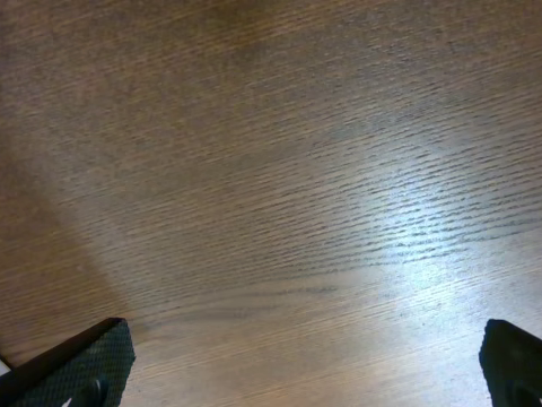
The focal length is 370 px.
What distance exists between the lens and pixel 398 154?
0.541 ft

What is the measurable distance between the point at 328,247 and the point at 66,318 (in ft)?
0.472

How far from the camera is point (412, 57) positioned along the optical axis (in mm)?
144

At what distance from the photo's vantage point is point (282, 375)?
0.239m

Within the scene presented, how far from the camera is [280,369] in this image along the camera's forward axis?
0.236 meters

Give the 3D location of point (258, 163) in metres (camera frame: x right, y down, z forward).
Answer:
(-0.005, -0.018, 0.164)

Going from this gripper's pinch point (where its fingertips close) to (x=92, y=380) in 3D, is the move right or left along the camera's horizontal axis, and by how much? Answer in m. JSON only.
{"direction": "left", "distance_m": 0.047}

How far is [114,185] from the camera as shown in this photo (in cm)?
16.6

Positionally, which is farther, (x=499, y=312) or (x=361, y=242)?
(x=499, y=312)

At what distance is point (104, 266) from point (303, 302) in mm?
105

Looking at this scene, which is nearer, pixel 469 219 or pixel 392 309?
pixel 469 219

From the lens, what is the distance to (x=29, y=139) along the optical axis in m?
0.154

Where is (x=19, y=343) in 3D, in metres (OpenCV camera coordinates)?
(-0.135, 0.076, 0.210)

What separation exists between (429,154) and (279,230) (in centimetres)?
8.0

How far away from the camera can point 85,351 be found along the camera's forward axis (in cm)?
8.0

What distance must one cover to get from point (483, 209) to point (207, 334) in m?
0.168

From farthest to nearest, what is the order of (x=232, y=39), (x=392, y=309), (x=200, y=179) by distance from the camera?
(x=392, y=309) > (x=200, y=179) > (x=232, y=39)

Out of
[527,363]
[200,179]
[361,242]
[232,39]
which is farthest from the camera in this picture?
[361,242]

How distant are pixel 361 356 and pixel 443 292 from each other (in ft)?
0.226

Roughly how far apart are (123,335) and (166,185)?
8.3cm

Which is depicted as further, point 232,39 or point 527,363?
point 232,39

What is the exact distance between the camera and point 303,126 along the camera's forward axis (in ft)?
0.513

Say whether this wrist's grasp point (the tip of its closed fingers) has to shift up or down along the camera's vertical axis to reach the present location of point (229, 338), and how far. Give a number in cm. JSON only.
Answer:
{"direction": "down", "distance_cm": 4.5}

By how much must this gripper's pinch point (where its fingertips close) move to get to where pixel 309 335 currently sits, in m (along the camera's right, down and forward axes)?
(0.016, 0.046, 0.127)

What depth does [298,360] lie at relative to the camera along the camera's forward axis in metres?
0.233

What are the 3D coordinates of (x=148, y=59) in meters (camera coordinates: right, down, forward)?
(-0.045, -0.054, 0.141)

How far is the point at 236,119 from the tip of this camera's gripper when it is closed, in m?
0.094
